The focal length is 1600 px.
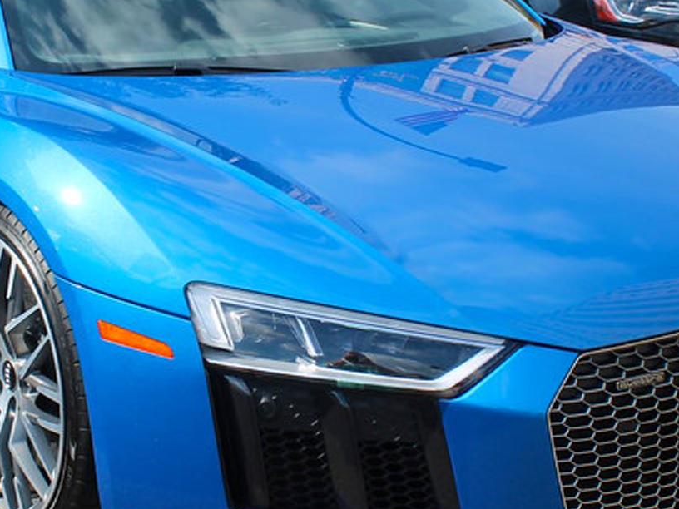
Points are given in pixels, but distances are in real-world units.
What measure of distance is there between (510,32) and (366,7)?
1.29 ft

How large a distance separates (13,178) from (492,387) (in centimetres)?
111

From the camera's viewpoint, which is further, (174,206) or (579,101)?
(579,101)

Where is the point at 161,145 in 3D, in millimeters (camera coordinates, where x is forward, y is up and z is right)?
(3224, 220, -361)

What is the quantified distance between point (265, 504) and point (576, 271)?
0.70 metres

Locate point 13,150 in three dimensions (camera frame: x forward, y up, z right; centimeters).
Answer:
(330, 22, -68)

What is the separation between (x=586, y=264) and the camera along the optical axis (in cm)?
294

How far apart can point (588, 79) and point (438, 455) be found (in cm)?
139

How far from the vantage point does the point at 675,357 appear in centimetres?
291

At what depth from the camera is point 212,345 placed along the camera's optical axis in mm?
2816

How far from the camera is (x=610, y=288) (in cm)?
290

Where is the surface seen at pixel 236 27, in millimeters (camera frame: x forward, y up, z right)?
(3878, 554, -250)

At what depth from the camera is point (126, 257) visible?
9.73 feet

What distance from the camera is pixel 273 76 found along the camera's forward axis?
368cm

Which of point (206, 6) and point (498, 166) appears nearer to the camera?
point (498, 166)

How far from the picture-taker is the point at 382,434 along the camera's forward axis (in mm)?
2800

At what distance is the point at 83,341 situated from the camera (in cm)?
302

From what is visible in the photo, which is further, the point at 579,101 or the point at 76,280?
the point at 579,101

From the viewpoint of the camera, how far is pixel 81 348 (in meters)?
3.03

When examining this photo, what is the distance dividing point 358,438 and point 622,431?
47cm

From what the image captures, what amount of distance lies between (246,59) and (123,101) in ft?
1.36
